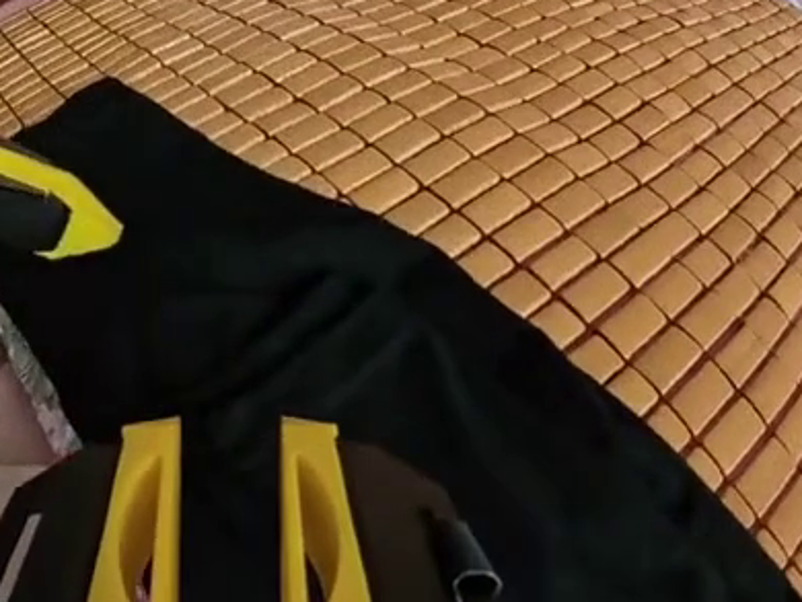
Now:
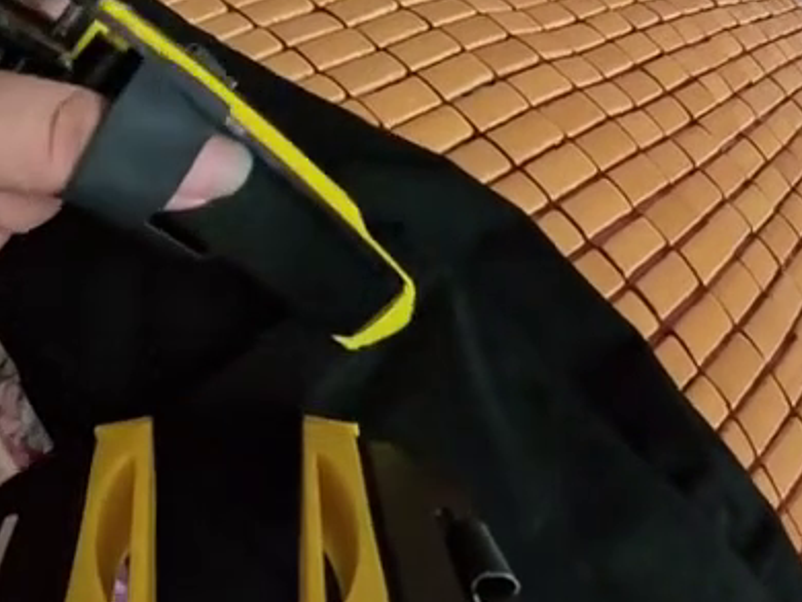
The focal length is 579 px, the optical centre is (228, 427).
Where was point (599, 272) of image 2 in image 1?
[521, 291]
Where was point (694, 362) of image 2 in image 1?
[620, 357]
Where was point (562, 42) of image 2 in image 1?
[512, 93]
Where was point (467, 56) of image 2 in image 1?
[418, 122]
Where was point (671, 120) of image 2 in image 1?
[617, 146]
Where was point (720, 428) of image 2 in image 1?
[649, 412]
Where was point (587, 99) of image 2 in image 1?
[528, 142]
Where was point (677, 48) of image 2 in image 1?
[632, 77]
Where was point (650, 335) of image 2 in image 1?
[570, 341]
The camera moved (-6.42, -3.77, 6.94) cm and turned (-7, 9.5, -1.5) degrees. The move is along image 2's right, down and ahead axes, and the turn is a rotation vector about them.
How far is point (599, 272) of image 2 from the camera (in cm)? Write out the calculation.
Same point in image 1: (521, 291)
Lens distortion: too large to triangulate
Depth ≈ 25.4 cm
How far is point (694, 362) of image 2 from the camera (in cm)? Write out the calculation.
Same point in image 1: (620, 357)
Lens distortion: too large to triangulate
Depth ≈ 24.0 cm
